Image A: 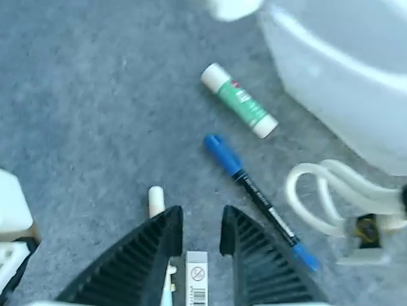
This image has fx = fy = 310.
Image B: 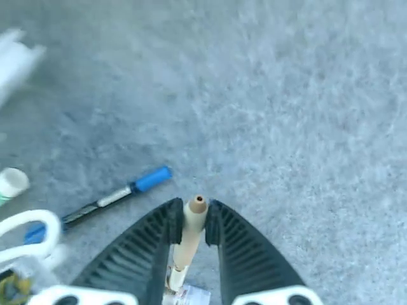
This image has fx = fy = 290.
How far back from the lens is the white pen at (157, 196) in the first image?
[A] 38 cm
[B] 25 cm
B
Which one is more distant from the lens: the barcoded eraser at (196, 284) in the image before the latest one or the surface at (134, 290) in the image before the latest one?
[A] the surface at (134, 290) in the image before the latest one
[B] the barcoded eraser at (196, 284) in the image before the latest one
B
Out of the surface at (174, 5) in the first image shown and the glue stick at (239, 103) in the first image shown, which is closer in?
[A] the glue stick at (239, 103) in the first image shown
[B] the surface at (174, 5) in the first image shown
A
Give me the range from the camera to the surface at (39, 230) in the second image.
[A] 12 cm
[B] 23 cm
B
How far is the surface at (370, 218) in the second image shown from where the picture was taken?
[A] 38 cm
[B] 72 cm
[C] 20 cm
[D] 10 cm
C
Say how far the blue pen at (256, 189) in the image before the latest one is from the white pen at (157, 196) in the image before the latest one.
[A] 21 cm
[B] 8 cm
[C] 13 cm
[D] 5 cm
B
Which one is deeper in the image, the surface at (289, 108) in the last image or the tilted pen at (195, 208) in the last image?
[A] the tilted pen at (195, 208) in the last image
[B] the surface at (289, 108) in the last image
B
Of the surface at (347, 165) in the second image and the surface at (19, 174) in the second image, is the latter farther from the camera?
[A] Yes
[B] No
A
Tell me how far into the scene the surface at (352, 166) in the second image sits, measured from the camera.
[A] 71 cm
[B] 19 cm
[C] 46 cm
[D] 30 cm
B
